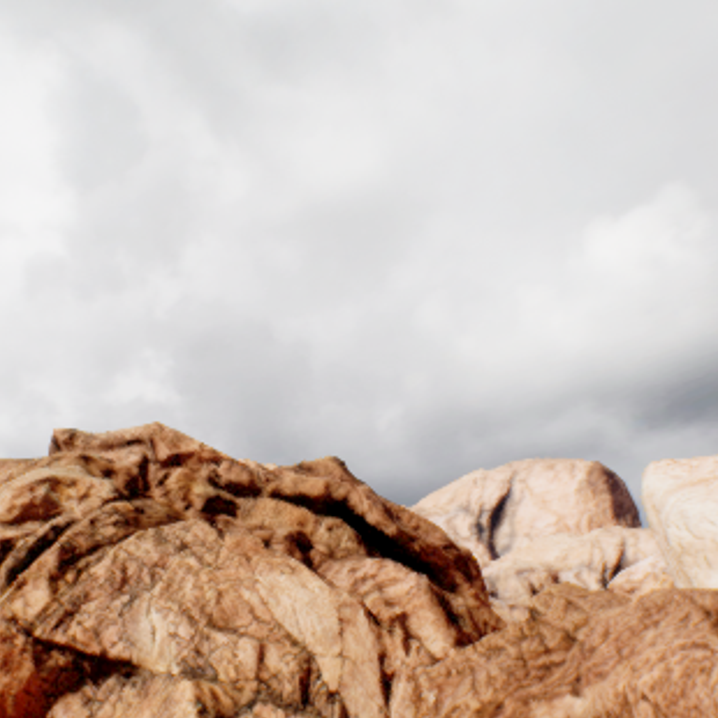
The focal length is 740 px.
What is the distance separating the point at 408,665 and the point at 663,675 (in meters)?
10.6

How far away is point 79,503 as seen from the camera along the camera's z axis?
3069 centimetres

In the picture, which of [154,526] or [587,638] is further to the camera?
[154,526]

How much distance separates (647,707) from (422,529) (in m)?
24.7

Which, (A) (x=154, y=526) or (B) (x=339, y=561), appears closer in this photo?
(A) (x=154, y=526)

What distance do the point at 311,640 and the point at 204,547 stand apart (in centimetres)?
570

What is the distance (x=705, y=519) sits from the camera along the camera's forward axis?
33.8 m

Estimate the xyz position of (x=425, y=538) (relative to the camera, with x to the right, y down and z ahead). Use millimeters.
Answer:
(3473, 10354, 42173)

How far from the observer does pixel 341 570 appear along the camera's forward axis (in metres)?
33.8

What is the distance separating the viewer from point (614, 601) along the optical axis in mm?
30866

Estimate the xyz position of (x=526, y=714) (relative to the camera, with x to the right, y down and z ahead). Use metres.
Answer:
(5.20, 11.48, 24.19)

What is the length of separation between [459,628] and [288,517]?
9.48 metres

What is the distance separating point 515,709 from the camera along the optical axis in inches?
965

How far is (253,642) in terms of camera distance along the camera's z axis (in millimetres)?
26722

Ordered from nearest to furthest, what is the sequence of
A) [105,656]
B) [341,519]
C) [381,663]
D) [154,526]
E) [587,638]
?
[105,656]
[587,638]
[381,663]
[154,526]
[341,519]

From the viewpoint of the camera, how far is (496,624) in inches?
1587

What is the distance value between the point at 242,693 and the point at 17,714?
7.68 m

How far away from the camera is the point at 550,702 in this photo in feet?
78.4

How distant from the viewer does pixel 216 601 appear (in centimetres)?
2787

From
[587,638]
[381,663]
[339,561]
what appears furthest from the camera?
[339,561]

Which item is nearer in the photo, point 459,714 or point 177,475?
point 459,714

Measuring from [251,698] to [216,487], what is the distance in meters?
13.1

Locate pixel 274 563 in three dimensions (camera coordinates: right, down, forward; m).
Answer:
(-3.66, 8.71, 30.53)
